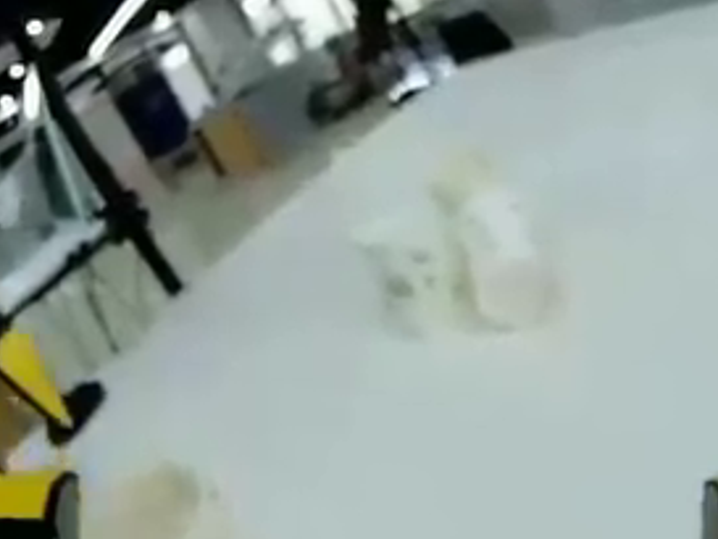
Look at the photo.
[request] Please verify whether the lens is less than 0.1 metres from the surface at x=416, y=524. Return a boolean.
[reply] False
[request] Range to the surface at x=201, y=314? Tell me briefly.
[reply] The camera is 0.681 metres from the surface at x=201, y=314.
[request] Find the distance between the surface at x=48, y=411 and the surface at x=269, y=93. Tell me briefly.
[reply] I get 5.571 metres.
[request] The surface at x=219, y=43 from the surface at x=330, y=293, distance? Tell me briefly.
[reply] About 5.472 metres apart.
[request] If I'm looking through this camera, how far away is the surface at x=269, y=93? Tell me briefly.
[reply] 5.410 metres from the camera.
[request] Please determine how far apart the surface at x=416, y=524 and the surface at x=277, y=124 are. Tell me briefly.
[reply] Approximately 5.541 metres.
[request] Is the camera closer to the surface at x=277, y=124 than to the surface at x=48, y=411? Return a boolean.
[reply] False
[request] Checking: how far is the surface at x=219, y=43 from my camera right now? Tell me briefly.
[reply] Close to 5.291 metres.
